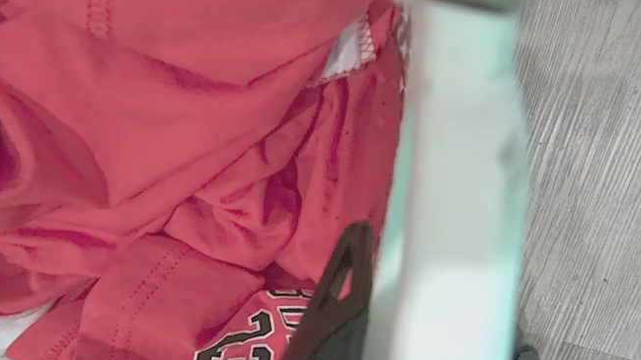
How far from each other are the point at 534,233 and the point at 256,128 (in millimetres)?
348

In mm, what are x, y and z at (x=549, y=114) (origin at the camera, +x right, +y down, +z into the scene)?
(195, -56, 394)

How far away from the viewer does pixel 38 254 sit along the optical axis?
0.187m

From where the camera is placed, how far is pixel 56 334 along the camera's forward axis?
19.1cm

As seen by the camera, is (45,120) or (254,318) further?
(254,318)

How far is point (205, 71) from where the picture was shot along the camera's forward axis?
139 mm

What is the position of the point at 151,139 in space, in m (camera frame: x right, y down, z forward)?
(-0.051, -0.012, 0.153)

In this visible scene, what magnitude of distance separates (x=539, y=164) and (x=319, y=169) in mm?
301

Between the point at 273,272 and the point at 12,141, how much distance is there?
9.7 cm

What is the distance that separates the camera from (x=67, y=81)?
149 mm

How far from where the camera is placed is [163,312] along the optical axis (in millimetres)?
176

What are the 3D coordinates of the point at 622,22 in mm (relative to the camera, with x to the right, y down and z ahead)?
(246, -129, 364)

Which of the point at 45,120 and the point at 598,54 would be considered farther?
the point at 598,54

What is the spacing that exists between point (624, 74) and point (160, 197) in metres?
0.379

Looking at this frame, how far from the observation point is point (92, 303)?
6.85 inches

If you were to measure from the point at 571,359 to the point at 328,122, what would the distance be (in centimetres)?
40.8

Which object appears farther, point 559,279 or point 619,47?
point 559,279

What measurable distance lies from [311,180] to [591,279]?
0.361m

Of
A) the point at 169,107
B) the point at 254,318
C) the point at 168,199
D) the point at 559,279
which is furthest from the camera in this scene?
the point at 559,279

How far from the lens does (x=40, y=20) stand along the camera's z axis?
14.6 cm

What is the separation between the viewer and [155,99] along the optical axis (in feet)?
0.480

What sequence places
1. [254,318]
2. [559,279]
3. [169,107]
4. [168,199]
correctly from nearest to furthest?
[169,107] → [168,199] → [254,318] → [559,279]

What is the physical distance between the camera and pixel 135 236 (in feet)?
0.600
